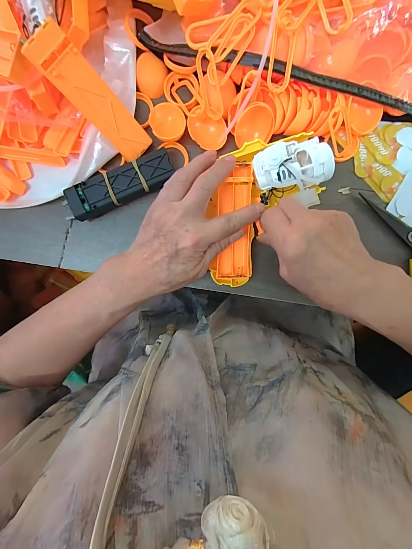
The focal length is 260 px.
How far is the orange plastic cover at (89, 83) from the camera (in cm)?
22.8
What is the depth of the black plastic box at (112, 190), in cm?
26.4
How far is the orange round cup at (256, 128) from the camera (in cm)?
25.8
